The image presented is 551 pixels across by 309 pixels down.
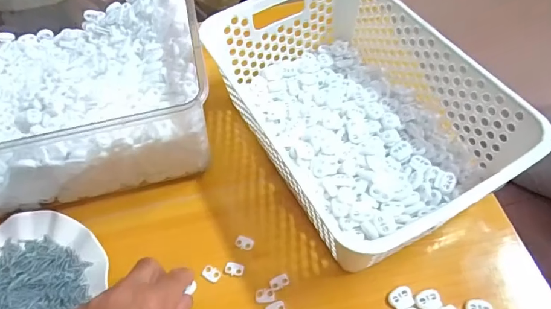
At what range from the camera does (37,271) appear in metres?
0.403

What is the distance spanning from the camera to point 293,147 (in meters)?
0.439

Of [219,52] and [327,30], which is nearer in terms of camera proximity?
[219,52]

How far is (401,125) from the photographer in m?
0.444

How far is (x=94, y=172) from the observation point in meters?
0.420

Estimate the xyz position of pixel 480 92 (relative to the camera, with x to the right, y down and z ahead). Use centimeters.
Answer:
(19.1, -5.8, 37.8)

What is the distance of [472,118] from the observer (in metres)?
0.400

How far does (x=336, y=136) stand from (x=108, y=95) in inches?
9.74

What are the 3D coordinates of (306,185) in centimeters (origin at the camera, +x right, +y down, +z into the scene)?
(3.2, 3.2, 42.2)

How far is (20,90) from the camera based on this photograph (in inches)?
18.82

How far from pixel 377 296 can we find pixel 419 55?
0.820ft

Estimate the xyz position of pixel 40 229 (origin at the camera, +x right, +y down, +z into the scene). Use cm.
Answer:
(-24.7, 7.9, 42.6)

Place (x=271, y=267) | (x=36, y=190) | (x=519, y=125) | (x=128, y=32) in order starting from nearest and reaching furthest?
(x=519, y=125) < (x=271, y=267) < (x=36, y=190) < (x=128, y=32)

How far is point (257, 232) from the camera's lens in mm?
424

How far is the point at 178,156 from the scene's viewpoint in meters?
0.422

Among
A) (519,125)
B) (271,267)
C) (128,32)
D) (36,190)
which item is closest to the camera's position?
(519,125)

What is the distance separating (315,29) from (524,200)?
31.25 inches

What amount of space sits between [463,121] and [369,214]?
0.448ft

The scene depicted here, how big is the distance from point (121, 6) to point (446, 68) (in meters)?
0.410

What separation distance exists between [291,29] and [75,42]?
29.2 cm

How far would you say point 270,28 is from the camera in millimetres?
491

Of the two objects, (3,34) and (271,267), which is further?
(3,34)

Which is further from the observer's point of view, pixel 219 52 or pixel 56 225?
pixel 219 52
